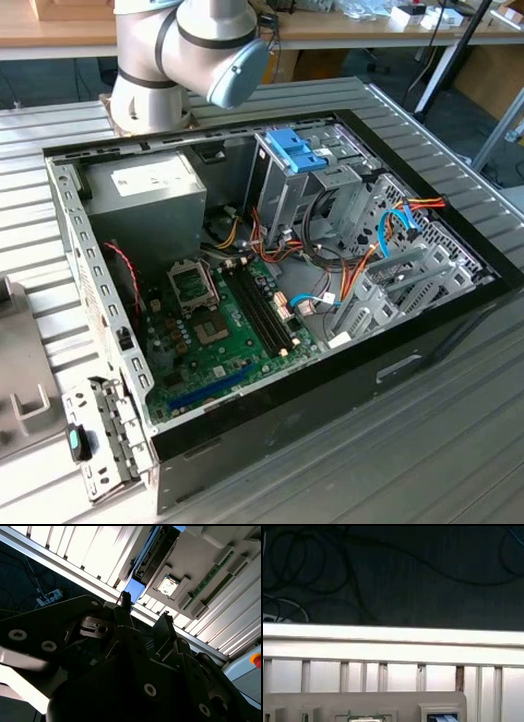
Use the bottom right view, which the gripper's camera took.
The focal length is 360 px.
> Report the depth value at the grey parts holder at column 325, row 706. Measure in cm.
around 35.6 cm
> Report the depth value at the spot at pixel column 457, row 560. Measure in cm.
around 122.5 cm
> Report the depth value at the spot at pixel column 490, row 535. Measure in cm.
around 123.1 cm
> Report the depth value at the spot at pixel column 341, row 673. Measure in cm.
around 37.1 cm
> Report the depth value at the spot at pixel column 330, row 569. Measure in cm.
around 125.4 cm
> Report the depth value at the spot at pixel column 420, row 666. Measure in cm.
around 37.0 cm
